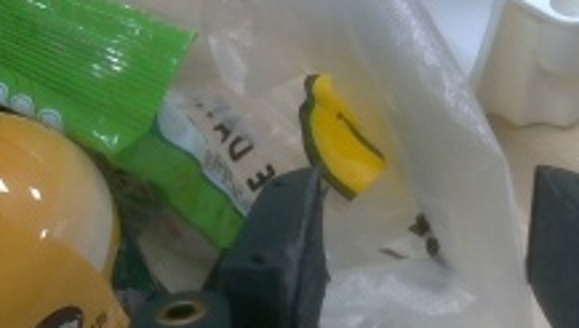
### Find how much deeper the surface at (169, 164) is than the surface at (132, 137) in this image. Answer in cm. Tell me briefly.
2.3 centimetres behind.

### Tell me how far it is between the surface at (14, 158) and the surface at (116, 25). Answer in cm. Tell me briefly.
It's about 3.4 centimetres.

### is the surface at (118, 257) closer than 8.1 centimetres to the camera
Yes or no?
no

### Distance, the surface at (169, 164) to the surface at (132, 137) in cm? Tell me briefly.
About 2.4 centimetres, straight-line.

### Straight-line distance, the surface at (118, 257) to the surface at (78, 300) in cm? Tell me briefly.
Best guess: 1.4 centimetres.

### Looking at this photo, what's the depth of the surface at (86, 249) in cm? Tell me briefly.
It's roughly 11.8 centimetres from the lens.

